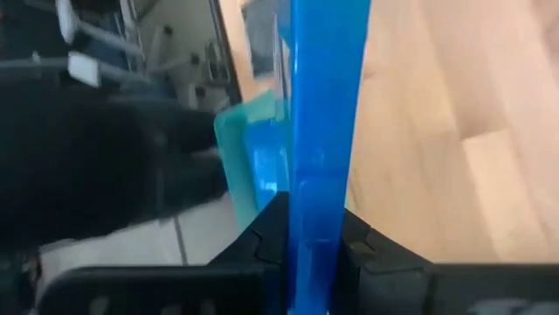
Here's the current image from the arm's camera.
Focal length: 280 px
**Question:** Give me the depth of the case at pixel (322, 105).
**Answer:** 2.3 in

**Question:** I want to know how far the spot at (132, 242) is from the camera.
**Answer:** 97.7 in

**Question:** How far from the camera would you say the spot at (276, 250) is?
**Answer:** 2.4 in

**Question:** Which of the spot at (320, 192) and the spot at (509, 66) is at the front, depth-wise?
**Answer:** the spot at (320, 192)

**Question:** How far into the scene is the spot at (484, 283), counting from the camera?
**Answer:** 1.3 in

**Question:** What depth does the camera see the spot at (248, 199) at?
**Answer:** 20.0 in

